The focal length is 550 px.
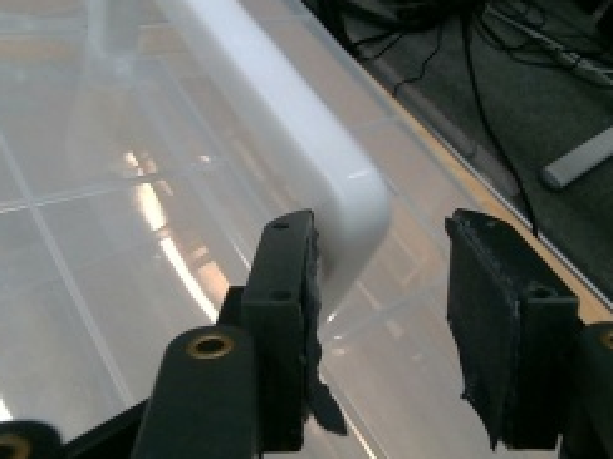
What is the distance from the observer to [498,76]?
1.567 meters

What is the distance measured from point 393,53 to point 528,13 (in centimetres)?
59.6

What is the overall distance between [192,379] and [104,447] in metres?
0.013

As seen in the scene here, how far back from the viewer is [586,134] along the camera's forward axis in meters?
1.493

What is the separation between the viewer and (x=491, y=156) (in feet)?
4.544

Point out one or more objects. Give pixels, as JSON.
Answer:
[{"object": "white handle", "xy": [222, 38]}]

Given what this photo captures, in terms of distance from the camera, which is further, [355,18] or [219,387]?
[355,18]

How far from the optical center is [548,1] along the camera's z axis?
1832 mm

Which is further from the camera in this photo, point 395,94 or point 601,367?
point 395,94

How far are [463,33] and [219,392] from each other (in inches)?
69.45

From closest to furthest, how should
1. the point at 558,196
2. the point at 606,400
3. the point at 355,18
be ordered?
the point at 606,400 < the point at 558,196 < the point at 355,18

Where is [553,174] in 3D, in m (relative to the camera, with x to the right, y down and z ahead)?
(0.629, -0.140, 1.348)

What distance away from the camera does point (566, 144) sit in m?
1.458

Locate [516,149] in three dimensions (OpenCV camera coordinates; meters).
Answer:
(0.558, -0.214, 1.414)

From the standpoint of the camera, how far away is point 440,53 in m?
1.571

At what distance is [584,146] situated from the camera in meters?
1.422

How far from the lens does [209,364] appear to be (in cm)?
6.6

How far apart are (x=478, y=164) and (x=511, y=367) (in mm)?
1369
